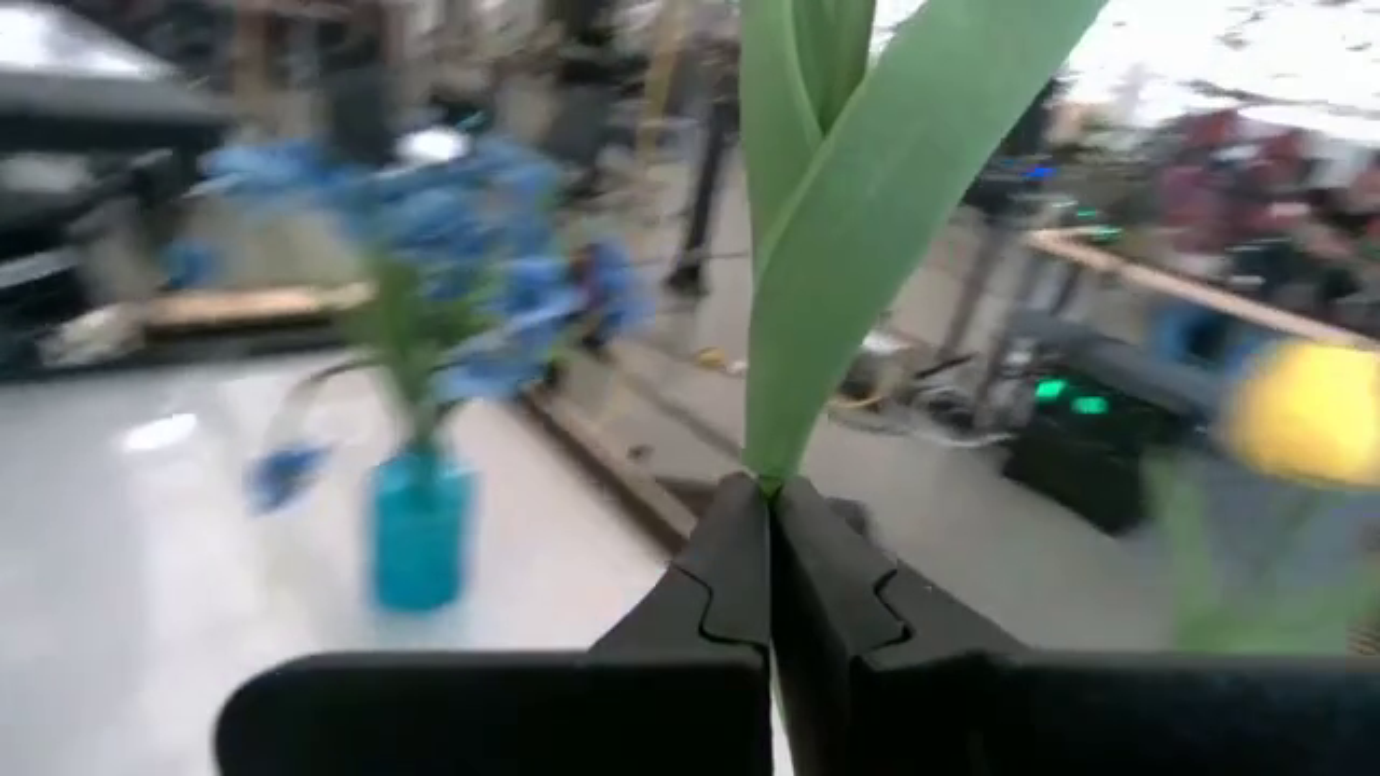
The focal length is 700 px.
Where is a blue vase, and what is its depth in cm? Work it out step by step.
Position in the image: (423, 483)
Edges: (372, 529), (467, 531)
Size in the image = √((467 − 372)² + (531 − 529)²) = 95 px
Actual size ≈ 5.6 cm
Distance from the camera = focal length × actual size ÷ size in the image = 700 × 5.6 ÷ 95 = 41.3 cm
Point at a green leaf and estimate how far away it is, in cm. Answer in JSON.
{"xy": [971, 61], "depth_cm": 8.3}
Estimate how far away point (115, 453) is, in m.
0.52
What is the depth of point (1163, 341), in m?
2.69
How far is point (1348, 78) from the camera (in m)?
2.83
